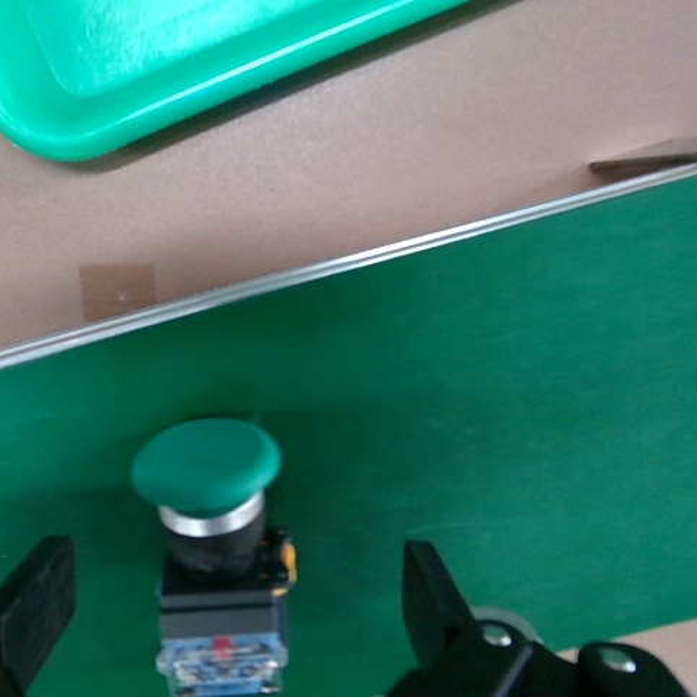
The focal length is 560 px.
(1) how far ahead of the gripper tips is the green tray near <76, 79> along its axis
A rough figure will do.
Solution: Approx. 5cm
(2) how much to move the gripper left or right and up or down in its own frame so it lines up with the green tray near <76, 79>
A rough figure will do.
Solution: Left: 6cm / up: 15cm
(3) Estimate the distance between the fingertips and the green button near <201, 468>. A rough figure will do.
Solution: Approx. 4cm
